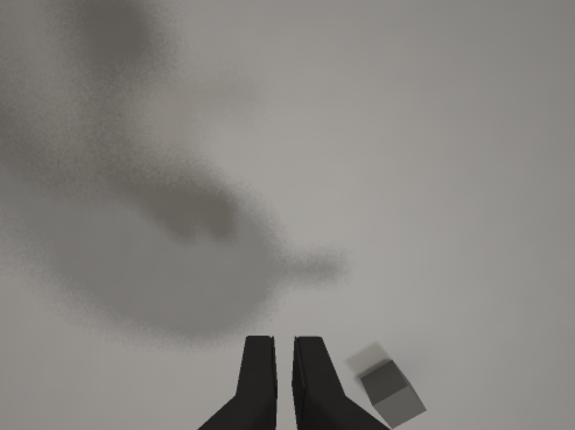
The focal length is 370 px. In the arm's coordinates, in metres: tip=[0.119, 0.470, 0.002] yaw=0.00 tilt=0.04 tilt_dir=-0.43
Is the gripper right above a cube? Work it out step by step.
Cube: at (392, 394)
Where the gripper would land: (271, 288)
Gap right in the picture ≈ 0.061 m
Gap up in the picture ≈ -0.050 m
Picture right, in the arm's axes = (cos(yaw), sin(yaw)) = (cos(0.00), sin(0.00)) = (1.000, 0.000)
Picture up, in the arm's axes = (-sin(yaw), cos(yaw)) = (0.000, 1.000)
Move = gap right × picture right + gap up × picture up = 0.061 × (1.000, 0.000) + (-0.050) × (0.000, 1.000) = (0.061, -0.050) m
New position = tip + move = (0.119, 0.470) + (0.061, -0.050) = (0.180, 0.420) m
Distance to move = √(0.061² + (-0.050)²) = 0.079 m
Lined up (within 0.02 m)? 0.079 ≥ 0.02, so no
